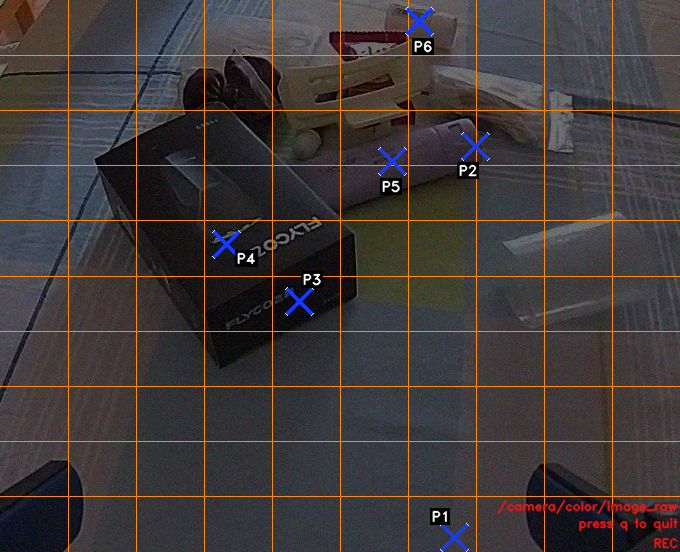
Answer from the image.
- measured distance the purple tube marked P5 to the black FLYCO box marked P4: 114 millimetres
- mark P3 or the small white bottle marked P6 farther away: The small white bottle marked P6
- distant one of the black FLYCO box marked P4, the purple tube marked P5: The purple tube
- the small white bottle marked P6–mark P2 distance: 128 millimetres
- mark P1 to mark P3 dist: 125 millimetres
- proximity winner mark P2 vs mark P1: Mark P1
